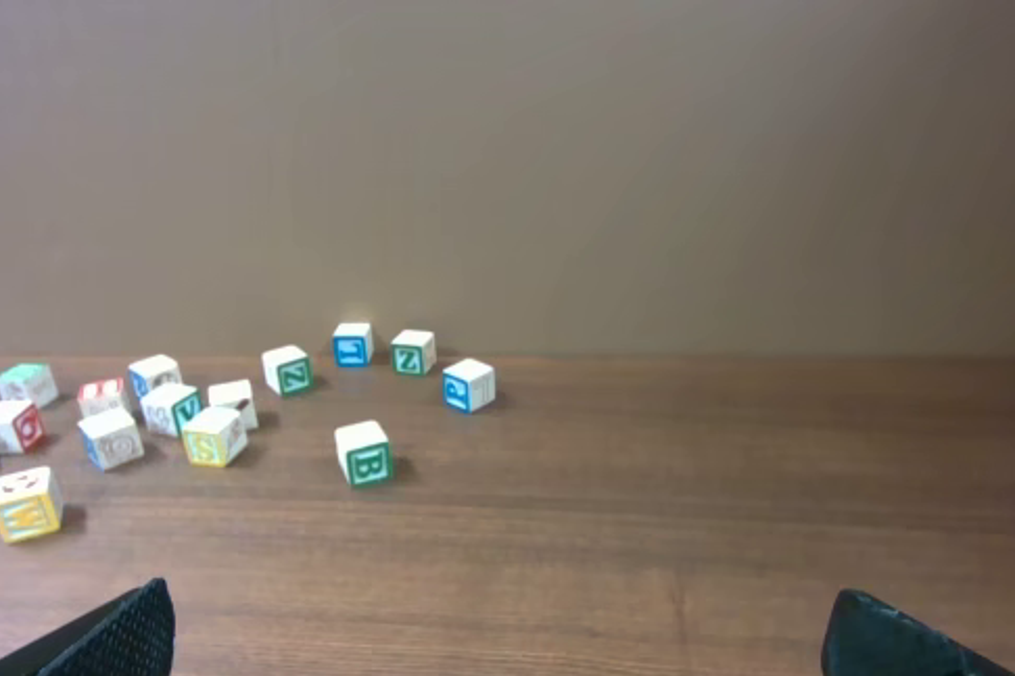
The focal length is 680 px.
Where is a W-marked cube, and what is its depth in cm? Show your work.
Position in the image: (364, 445)
Edges: (356, 423), (371, 482)
Apparent size = sqrt((371 - 356)**2 + (482 - 423)**2) = 61 px
Actual size ~ 4.0 cm
Depth = focal length * actual size / apparent size = 680 * 4.0 / 61 = 44.6 cm
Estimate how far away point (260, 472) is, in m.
0.47
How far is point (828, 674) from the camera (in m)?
0.10
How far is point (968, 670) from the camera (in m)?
0.07
